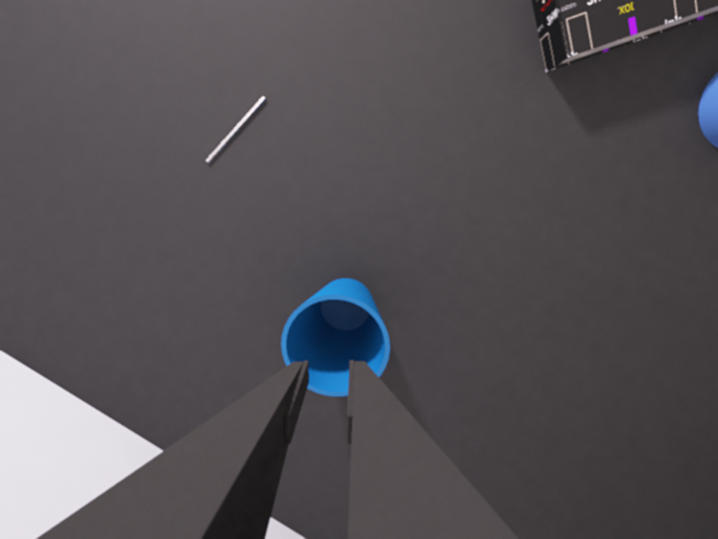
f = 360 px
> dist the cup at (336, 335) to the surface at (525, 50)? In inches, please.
10.2 in.
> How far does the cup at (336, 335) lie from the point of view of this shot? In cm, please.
30.1 cm.
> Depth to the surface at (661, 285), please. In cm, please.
29.7 cm.
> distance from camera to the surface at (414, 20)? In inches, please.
10.4 in.
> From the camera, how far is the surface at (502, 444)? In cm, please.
33.3 cm.
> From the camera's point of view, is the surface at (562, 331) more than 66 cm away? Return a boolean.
False
